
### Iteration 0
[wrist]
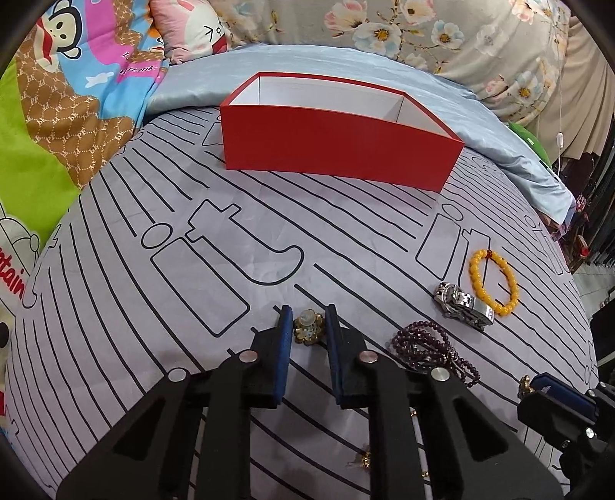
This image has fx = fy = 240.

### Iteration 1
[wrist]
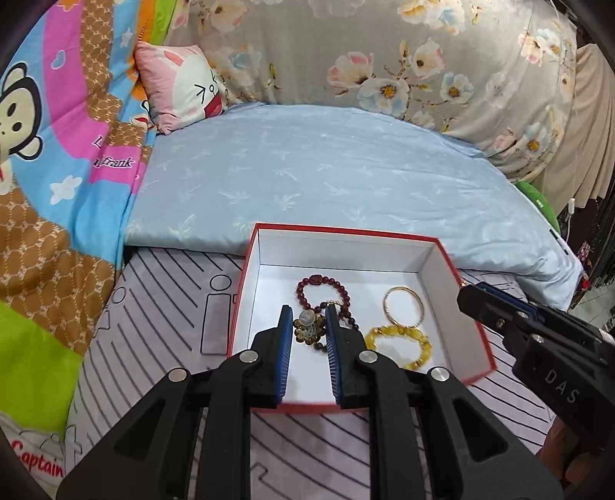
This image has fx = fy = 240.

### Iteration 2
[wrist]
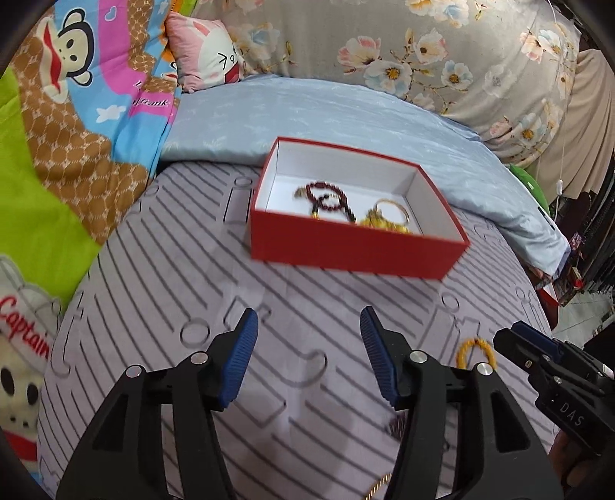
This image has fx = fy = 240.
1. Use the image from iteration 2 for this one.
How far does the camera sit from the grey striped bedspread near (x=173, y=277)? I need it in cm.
20.2 cm.
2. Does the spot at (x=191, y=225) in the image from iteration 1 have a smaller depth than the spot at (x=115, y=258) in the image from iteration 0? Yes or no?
No.
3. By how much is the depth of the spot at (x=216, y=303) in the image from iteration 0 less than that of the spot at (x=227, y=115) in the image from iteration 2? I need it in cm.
30.3 cm.
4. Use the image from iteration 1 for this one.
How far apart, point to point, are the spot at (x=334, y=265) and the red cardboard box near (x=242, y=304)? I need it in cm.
13.7 cm.
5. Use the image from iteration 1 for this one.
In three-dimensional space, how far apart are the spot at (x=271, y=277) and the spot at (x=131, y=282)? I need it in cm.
18.9 cm.
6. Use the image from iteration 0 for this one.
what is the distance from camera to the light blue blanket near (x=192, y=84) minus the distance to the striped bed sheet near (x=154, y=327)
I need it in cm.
19.6 cm.
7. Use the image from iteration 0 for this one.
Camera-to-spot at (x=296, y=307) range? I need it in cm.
13.2 cm.
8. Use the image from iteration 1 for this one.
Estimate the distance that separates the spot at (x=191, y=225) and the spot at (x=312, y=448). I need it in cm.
28.5 cm.
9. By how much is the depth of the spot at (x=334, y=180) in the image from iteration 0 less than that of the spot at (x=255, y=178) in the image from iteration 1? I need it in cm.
17.4 cm.
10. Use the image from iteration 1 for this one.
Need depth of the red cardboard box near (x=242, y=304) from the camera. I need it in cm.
19.5 cm.
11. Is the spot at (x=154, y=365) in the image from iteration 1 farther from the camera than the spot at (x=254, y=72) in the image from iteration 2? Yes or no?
No.
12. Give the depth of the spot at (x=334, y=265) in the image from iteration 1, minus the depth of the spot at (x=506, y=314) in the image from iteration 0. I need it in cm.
15.9 cm.
